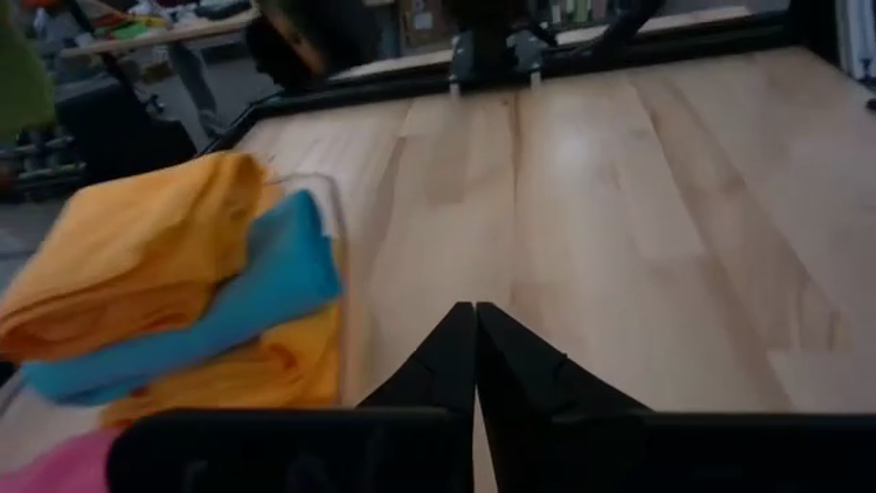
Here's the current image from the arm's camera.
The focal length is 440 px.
> Compute the distance along the gripper's forward axis from the finger tips to the towel seen at x=144, y=244. Measure in millimetres. Use a full sentence.
The approach depth from the fingertips to the towel seen at x=144, y=244 is about 93 millimeters.
> Please estimate the fingertips' distance from the cloth seen at x=278, y=371. Measure in millimetres. Use a full sentence.
Measured at the fingertips, my distance to the cloth seen at x=278, y=371 is 155 millimeters.
> How much lateral travel brings the tool tip in line with the towel seen at x=144, y=244 in millimetres? Use a full sentence.
The side-to-side move that centers the gripper on the towel seen at x=144, y=244 is 147 millimeters to the left.
